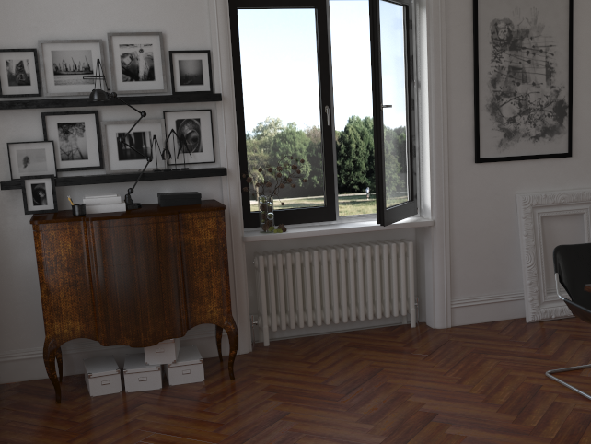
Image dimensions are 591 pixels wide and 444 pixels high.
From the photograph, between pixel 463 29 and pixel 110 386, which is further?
pixel 463 29

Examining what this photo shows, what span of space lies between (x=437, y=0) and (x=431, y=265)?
6.78ft

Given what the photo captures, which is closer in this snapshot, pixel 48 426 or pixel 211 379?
pixel 48 426

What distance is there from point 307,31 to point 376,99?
0.86m

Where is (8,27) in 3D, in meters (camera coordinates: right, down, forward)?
(-1.90, -1.29, 5.64)

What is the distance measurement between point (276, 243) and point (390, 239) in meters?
0.99

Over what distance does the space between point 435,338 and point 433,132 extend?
1.63 m

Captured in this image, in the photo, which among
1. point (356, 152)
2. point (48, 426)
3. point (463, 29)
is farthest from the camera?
point (356, 152)

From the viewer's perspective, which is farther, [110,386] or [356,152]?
[356,152]

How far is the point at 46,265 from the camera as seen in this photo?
5237 millimetres

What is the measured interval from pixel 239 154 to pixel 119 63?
113cm

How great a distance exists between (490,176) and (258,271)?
2037 millimetres

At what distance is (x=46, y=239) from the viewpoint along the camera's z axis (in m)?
5.22

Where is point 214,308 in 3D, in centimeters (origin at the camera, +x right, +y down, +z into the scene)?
(-54, 58, 552)

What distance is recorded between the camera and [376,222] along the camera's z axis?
6125 mm

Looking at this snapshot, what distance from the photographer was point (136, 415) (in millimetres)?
5041

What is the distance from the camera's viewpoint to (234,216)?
612cm

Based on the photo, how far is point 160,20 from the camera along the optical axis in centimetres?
587

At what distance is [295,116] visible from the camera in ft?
21.2

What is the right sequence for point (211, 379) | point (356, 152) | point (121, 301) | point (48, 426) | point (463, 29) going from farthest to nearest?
point (356, 152) > point (463, 29) > point (211, 379) > point (121, 301) > point (48, 426)

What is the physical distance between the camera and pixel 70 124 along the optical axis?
576 centimetres

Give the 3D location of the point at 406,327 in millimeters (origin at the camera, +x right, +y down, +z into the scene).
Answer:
(926, 879, 6735)

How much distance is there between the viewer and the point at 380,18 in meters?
6.04
